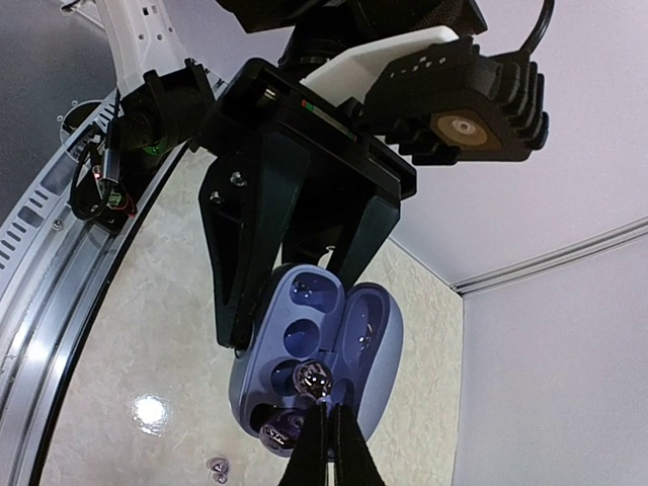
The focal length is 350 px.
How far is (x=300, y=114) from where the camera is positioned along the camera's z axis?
125 millimetres

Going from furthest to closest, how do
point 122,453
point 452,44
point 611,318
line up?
point 611,318
point 122,453
point 452,44

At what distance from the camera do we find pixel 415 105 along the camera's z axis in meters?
0.089

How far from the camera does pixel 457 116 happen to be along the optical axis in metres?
0.085

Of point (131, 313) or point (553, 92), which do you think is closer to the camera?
point (131, 313)

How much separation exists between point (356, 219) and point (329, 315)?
0.145 ft

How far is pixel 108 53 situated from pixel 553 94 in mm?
642

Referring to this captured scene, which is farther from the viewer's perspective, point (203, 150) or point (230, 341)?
point (203, 150)

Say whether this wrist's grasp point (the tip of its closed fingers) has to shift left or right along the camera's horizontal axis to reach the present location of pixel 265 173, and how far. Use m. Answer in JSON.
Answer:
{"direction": "left", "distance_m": 0.022}

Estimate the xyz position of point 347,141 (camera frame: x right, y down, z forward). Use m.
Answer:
(0.009, -0.041, 0.139)

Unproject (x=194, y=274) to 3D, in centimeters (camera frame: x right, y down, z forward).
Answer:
(-15.3, 3.9, 38.4)

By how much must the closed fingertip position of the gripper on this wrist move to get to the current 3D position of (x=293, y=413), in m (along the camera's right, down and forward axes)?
(-0.012, 0.003, 0.009)

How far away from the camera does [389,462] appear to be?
0.481m

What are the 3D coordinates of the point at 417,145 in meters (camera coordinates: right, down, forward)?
(0.031, -0.032, 0.110)

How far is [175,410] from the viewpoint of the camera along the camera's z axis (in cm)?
31.2

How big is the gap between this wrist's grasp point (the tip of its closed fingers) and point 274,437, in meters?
0.020

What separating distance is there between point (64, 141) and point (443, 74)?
41.3cm

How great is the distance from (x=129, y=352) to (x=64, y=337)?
0.231ft

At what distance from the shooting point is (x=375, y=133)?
114 millimetres

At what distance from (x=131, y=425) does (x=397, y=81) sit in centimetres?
36.5

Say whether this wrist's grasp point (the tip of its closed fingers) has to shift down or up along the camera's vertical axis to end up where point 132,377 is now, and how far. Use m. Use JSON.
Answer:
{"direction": "down", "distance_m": 0.085}

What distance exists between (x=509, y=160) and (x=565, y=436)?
26.60 inches

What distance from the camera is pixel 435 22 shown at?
0.469ft

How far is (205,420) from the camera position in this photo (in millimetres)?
329

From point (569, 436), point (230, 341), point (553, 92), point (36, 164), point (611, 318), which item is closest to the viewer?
point (230, 341)

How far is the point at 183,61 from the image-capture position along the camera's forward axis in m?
0.282

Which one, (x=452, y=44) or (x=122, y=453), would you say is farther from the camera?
(x=122, y=453)
